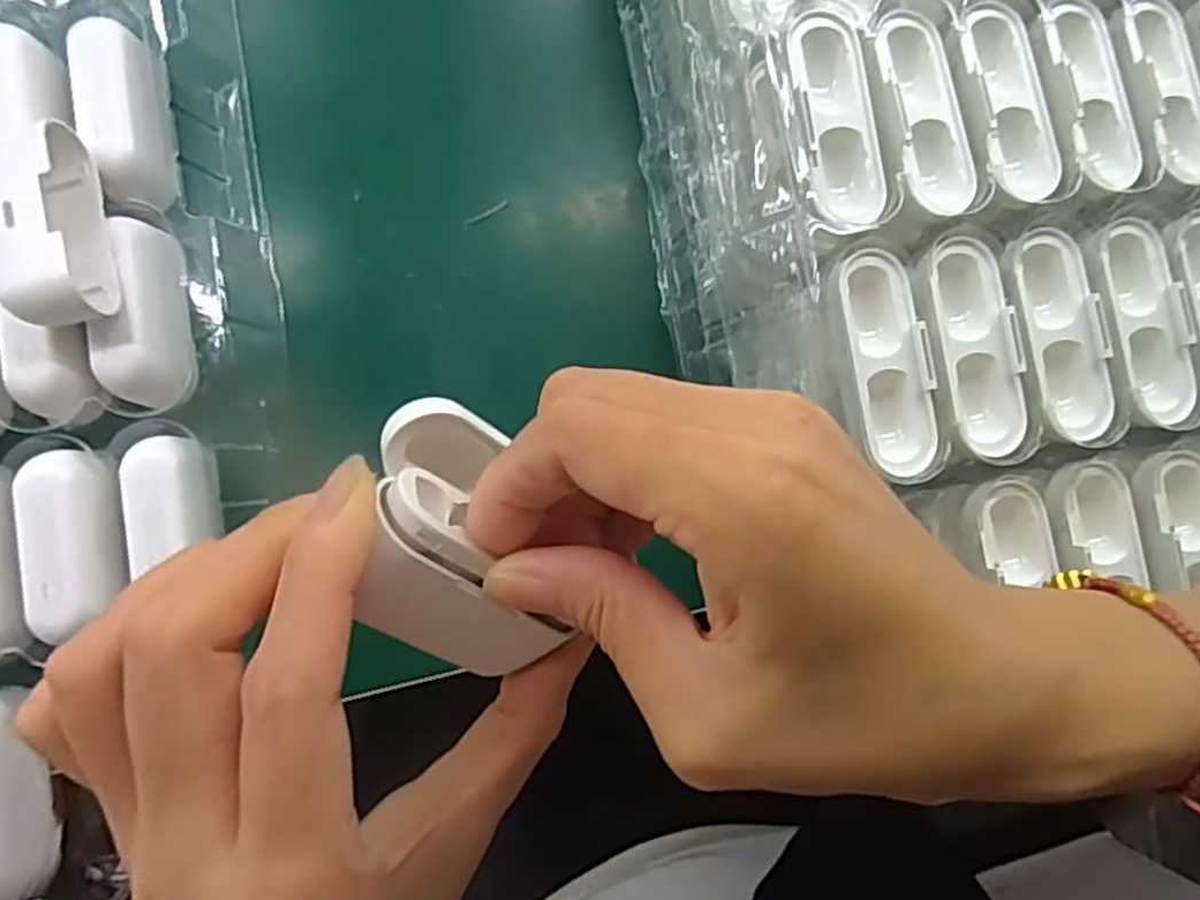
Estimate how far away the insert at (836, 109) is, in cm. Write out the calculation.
Endpoints: (820, 10), (853, 232)
Actual span ≈ 6.7 cm
Span in pixels = √((853 − 820)² + (232 − 10)²) = 224 px
Focal length ≈ 770 px
Distance from the camera = focal length × actual span / span in pixels = 770 × 6.7 / 224 = 23.0 cm
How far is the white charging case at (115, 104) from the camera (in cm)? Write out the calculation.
Endpoints: (109, 17), (136, 208)
Actual span ≈ 6.8 cm
Span in pixels = √((136 − 109)² + (208 − 17)²) = 193 px
Distance from the camera = focal length × actual span / span in pixels = 770 × 6.8 / 193 = 27.1 cm
